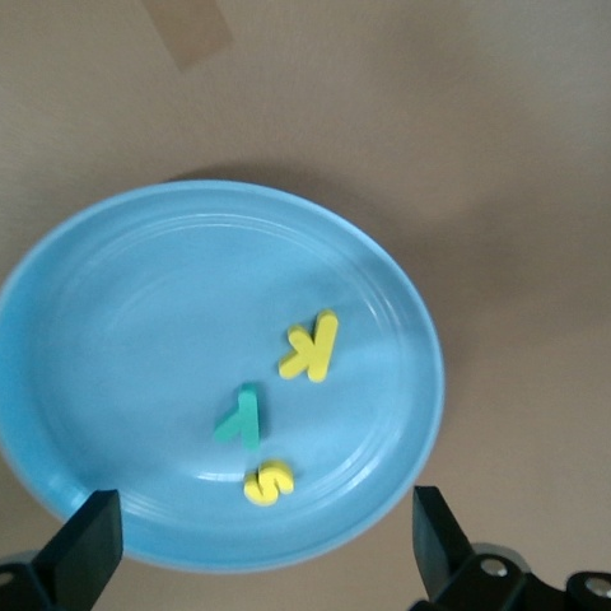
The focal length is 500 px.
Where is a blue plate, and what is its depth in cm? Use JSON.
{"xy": [157, 304], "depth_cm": 21.8}
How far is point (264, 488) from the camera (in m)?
0.252
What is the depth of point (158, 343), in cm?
22.5
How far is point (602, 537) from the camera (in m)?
0.290
